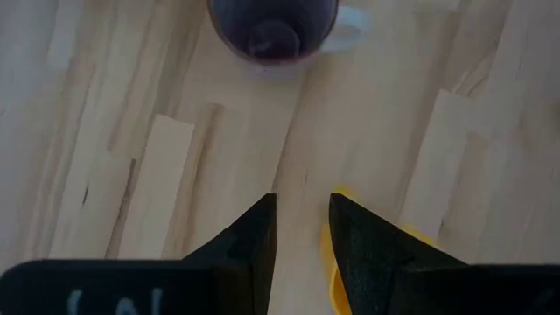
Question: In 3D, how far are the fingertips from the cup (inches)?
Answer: approx. 8.9 inches

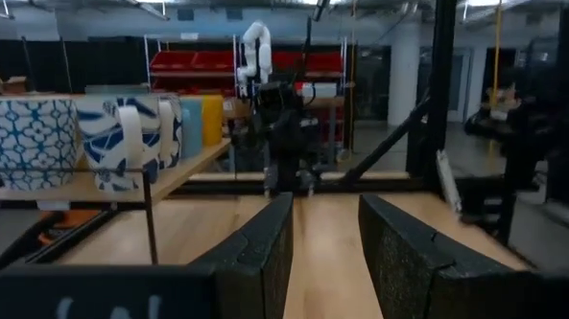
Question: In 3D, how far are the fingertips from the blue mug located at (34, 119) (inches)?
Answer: approx. 15.1 inches

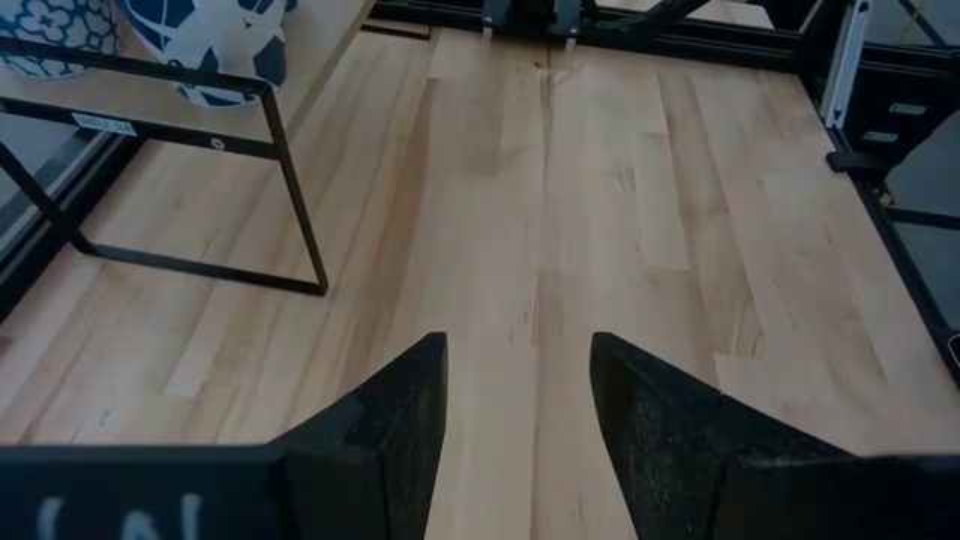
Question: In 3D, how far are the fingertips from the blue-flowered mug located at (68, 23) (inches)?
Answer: approx. 12.5 inches

